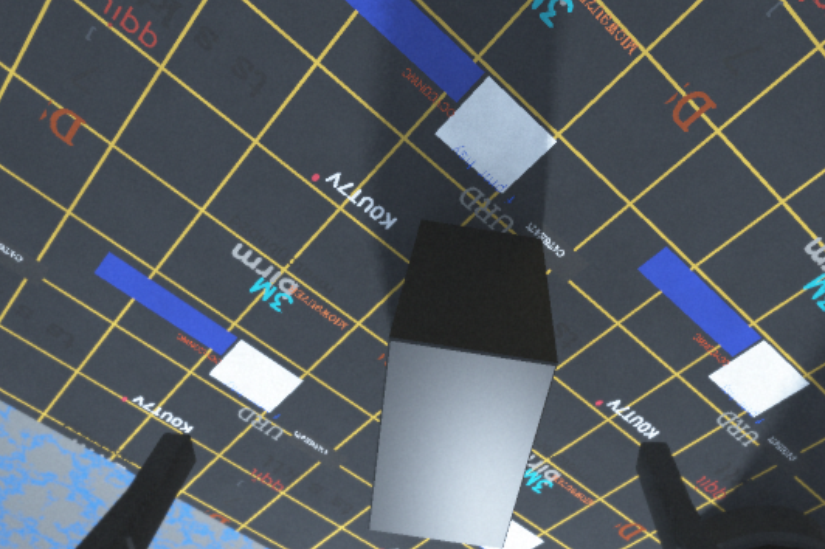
jaw tip to the box at pixel <462, 385> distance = 2.4in
the surface at <14, 317> vs the surface at <416, 455> gripper proximity = the surface at <416, 455>
